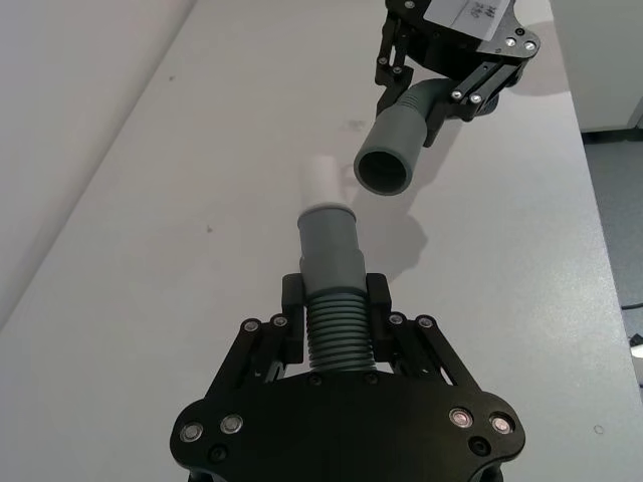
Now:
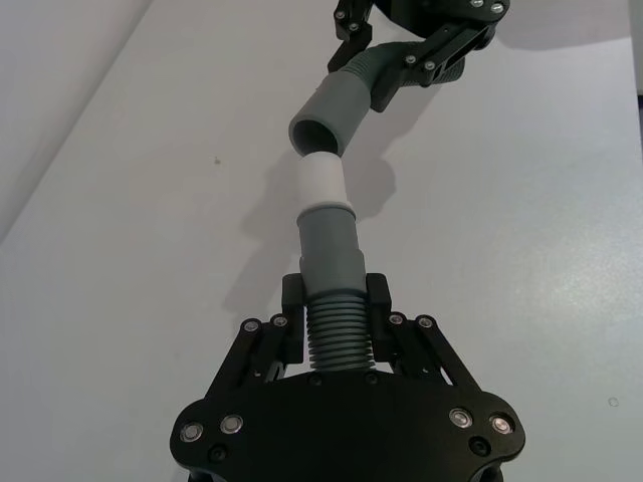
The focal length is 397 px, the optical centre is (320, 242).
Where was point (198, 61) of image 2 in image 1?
[188, 140]
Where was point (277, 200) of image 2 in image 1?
[266, 261]
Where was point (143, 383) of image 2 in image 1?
[146, 448]
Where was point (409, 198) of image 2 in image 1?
[388, 250]
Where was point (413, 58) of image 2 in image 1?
moved
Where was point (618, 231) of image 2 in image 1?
[582, 264]
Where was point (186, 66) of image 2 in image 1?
[177, 145]
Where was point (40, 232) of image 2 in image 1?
[45, 309]
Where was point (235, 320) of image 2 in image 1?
hidden
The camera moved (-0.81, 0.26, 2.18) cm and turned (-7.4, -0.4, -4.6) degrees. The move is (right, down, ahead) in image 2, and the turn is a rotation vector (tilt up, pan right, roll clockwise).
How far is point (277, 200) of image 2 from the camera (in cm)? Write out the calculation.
In image 1: (266, 261)
Lens distortion: small
Without the rotation = (266, 261) rotated by (7.4, 0.4, 4.6) degrees = (269, 205)
Parallax in x = 269 - 277 = -8 px, too small to triangulate
Depth by eye ~ 29.5 cm
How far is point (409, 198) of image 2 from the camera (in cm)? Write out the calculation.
In image 1: (388, 250)
Lens distortion: small
Without the rotation = (388, 250) rotated by (7.4, 0.4, 4.6) degrees = (392, 204)
Parallax in x = 392 - 409 = -17 px
Pixels from centre = 392 - 320 = 72 px
Depth = (focal length * move right - pixels from centre * move ahead) / parallax = (397 * (-0.81) - 72 * 2.18) / (-17) = (-321.57 - 156.96) / (-17) = -478.53 / (-17) = 28.1 cm
